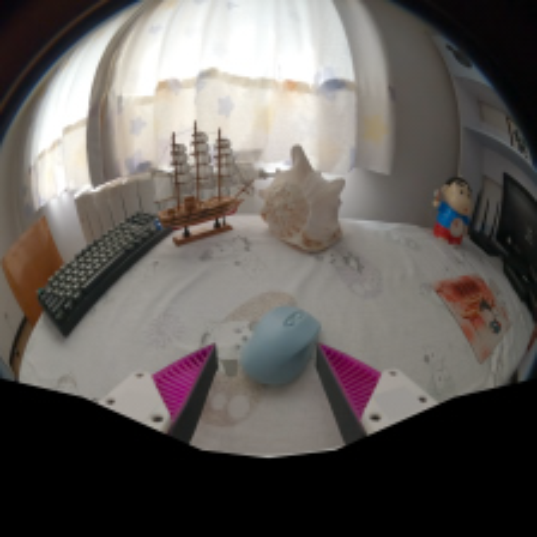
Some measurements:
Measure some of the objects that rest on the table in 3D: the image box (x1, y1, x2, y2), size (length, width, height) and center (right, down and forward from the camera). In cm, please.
1. blue computer mouse: [240, 307, 321, 386], [8.5, 5.8, 3.8], [1.5, 7.8, 19.8] cm

